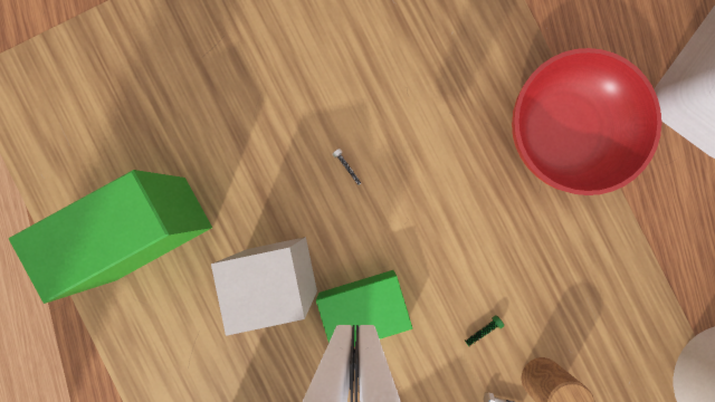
Operator: How far off is the block at pixel 365,305 from the cylinder at pixel 552,383?
Robot: It comes to 0.131 m.
Operator: how far away is the bolt at pixel 345,164 from the bowl at pixel 587,122
Robot: It's about 0.181 m.
Operator: The block at pixel 365,305 is how far from the camera?
Robot: 0.219 m, roughly.
Operator: quick q: the bowl at pixel 587,122 under 0.1 m from the cam? Return a boolean.
Robot: false
Operator: Tell me if the point at 0,116 is beyond 0.1 m from the camera. Return a boolean.
Robot: true
Operator: Depth to the bolt at pixel 345,164, please.
Robot: Roughly 0.234 m.
